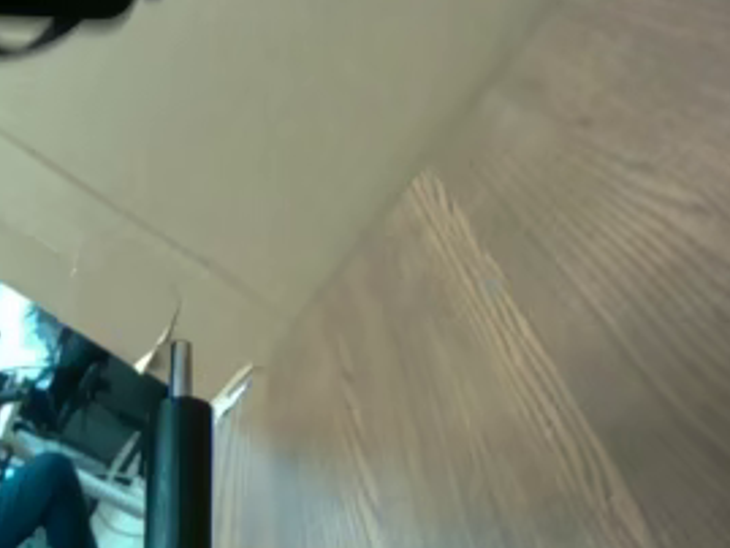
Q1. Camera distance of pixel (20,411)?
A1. 305.6 centimeters.

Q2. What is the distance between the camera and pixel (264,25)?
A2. 84.3 centimeters.

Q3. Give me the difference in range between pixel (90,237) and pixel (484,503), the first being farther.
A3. 38.0 centimeters.

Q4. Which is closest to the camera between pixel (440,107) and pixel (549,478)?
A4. Pixel (549,478).

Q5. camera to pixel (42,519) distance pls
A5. 221.5 centimeters.

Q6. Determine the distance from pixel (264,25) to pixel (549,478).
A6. 52.7 centimeters.

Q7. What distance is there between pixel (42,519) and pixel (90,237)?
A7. 157.9 centimeters.

